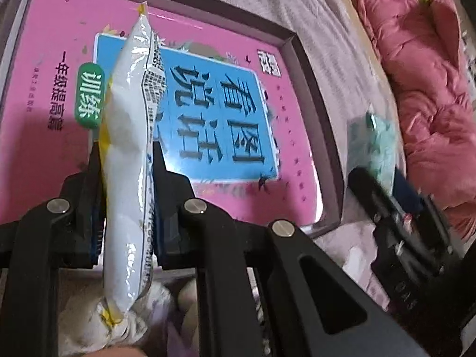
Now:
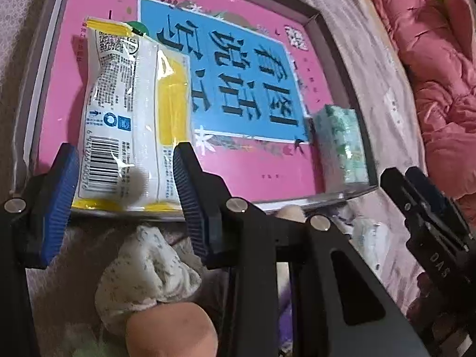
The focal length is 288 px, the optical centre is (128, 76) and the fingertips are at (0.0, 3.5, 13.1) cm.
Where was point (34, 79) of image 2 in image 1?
out of view
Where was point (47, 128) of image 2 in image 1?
out of view
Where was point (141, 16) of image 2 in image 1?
[97, 56]
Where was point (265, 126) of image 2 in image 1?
[227, 167]
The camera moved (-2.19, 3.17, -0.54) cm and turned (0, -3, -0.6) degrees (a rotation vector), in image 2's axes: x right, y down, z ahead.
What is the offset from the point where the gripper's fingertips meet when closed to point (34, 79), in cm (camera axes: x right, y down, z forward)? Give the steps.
In image 1: out of view, so can't triangulate
Depth by eye: about 14.5 cm
Right of the camera: about -4.9 cm
Down from the camera: about 0.2 cm
From the fingertips = (right, down, depth) - fingertips = (-4.9, 0.2, 14.5) - (0.0, 3.5, 13.1) = (-4.9, -3.3, 1.4) cm
Is that point where the fingertips would close? no
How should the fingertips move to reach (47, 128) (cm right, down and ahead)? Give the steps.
In image 1: out of view, so can't triangulate
Depth by eye: about 15.0 cm
Right of the camera: about -4.4 cm
Down from the camera: about 2.8 cm
From the fingertips = (right, down, depth) - fingertips = (-4.4, 2.8, 15.0) - (0.0, 3.5, 13.1) = (-4.4, -0.7, 1.9) cm
Is that point where the fingertips would close? no
